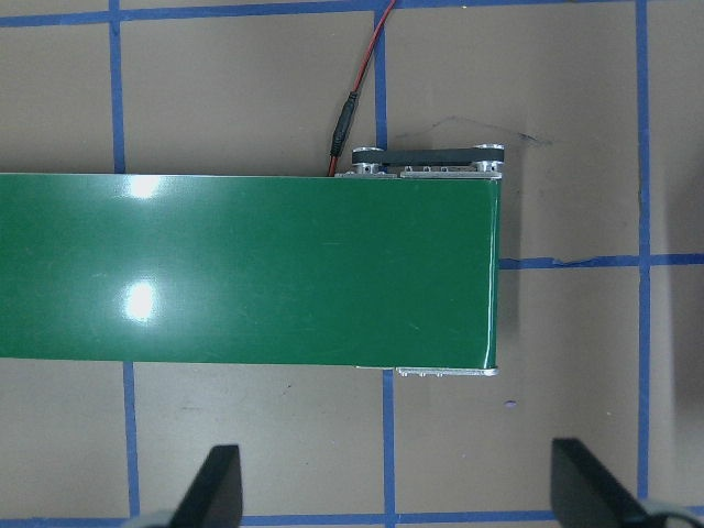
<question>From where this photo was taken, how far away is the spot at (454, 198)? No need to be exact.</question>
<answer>16 inches</answer>
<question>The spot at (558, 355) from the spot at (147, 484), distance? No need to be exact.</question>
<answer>16 inches</answer>
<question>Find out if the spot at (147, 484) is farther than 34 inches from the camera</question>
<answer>no</answer>
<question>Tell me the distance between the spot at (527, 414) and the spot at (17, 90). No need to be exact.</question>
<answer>22 inches</answer>
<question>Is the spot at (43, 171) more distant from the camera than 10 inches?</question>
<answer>yes</answer>
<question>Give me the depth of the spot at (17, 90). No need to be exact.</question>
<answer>18 inches</answer>
